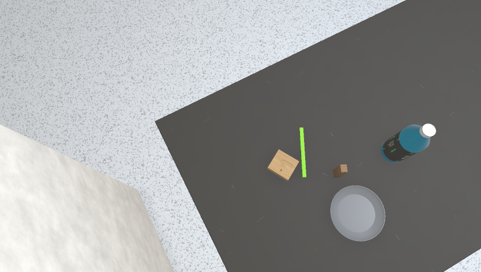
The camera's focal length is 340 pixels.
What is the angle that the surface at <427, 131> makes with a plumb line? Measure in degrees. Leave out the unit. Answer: 90
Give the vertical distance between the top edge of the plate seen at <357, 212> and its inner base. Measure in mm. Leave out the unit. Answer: 11
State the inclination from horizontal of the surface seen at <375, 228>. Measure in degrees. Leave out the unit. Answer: 25
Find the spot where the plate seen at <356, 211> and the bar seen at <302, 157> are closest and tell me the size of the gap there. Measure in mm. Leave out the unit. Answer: 88
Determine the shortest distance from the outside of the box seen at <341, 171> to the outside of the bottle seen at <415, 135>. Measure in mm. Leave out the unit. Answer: 132
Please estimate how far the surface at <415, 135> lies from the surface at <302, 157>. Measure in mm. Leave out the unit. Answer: 284
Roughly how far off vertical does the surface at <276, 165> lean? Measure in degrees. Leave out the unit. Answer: 89
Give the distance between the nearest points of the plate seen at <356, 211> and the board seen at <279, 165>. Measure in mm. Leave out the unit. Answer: 125
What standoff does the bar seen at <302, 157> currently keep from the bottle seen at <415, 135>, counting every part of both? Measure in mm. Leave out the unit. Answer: 214
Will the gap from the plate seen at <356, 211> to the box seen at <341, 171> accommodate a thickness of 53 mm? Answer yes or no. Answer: No
